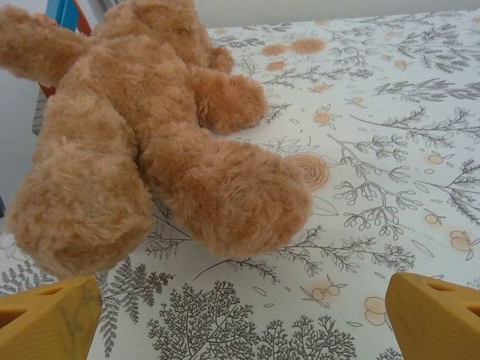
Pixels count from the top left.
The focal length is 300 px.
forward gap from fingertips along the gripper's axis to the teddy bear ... 138 millimetres
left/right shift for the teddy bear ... 66 millimetres left
